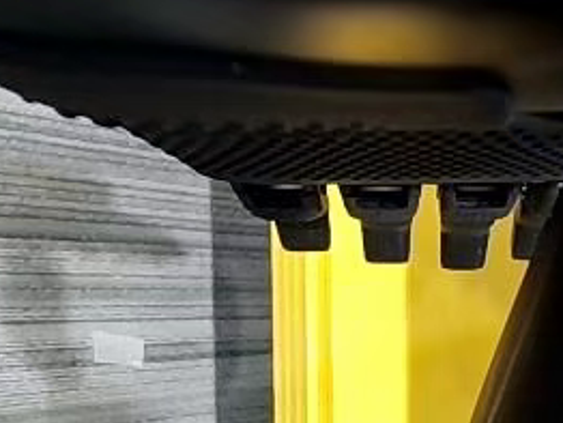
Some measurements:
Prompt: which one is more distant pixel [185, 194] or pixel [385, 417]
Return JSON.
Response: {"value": "pixel [185, 194]"}

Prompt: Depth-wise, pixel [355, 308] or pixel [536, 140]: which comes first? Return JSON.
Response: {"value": "pixel [536, 140]"}

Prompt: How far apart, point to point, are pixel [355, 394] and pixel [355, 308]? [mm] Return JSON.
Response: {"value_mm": 61}

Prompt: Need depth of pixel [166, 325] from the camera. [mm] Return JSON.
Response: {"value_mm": 585}

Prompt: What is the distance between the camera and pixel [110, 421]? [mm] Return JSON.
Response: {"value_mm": 559}

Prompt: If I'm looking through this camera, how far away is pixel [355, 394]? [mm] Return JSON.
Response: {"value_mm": 447}

